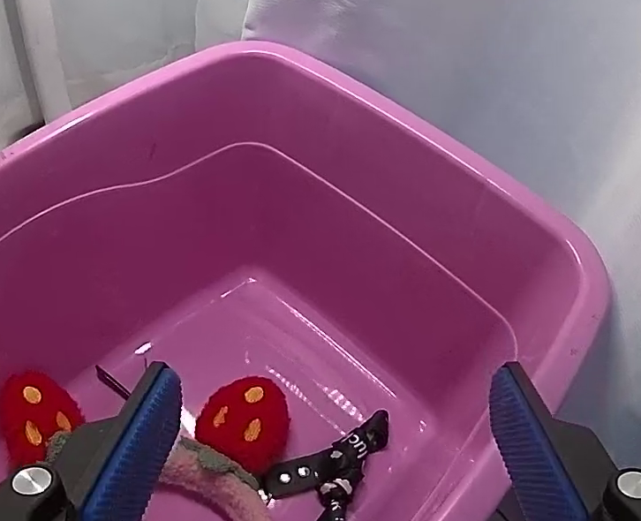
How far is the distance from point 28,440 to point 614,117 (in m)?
0.36

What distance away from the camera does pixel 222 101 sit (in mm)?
306

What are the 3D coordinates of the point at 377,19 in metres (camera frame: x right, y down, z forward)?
(0.028, -0.120, 0.252)

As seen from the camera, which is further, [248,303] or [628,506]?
[248,303]

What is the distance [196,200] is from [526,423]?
11.19 inches

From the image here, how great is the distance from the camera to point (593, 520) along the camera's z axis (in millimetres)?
68

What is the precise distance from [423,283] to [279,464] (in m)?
0.15

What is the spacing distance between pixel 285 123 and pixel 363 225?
7.6 centimetres

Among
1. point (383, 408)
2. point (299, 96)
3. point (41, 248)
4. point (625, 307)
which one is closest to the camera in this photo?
point (625, 307)

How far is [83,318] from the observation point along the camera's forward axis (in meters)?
0.32

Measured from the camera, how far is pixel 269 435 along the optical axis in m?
0.32

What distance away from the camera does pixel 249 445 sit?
0.31 m

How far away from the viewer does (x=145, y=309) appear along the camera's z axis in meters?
0.37

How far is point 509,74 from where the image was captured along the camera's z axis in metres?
0.28

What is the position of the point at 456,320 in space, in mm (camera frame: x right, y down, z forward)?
(77, 34, 302)

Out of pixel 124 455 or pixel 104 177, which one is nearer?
pixel 124 455

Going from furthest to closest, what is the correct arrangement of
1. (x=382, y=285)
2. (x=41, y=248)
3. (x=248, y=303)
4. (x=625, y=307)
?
(x=248, y=303)
(x=382, y=285)
(x=41, y=248)
(x=625, y=307)

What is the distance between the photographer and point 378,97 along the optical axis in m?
0.27

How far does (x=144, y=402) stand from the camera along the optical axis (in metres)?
0.10

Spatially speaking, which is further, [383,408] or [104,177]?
[383,408]

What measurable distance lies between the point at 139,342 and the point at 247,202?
0.13 metres

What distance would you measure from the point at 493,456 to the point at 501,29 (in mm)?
216

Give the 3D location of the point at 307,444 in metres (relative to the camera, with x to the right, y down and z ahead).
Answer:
(-0.009, 0.121, 0.345)
